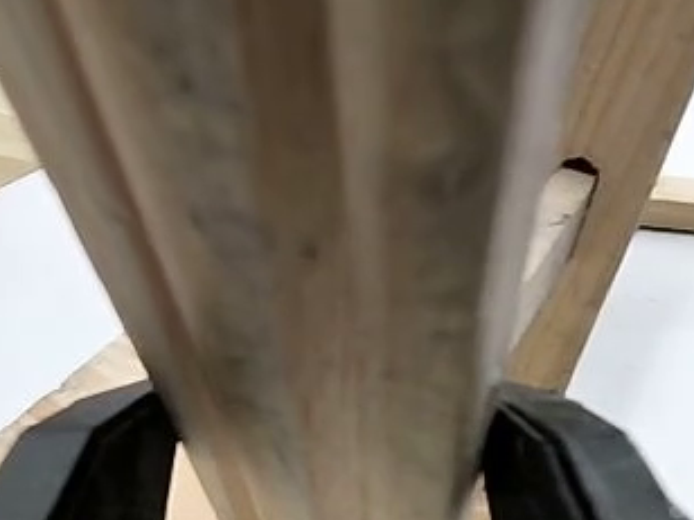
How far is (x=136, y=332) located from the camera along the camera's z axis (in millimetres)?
73

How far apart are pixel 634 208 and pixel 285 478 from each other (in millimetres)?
140

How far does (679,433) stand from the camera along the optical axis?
0.897 ft

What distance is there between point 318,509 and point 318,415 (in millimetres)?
20

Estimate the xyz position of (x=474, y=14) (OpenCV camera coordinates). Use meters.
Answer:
(0.008, -0.015, 0.044)

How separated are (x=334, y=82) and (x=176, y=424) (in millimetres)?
55

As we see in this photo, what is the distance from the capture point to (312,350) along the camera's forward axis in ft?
0.207

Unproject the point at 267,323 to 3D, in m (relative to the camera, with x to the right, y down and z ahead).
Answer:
(-0.007, 0.006, 0.061)

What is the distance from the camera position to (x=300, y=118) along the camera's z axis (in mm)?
48

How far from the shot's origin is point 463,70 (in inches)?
1.81

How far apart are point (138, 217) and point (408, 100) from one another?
0.083ft

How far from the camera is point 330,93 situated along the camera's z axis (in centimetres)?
4.7

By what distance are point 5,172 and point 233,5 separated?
0.576m

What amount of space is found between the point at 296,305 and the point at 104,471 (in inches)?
1.18

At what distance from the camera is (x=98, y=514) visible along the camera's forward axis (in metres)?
0.066

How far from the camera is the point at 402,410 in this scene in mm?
68

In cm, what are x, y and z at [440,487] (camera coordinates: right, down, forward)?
(1.1, 2.7, 7.9)

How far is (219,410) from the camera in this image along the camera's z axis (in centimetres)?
7.5
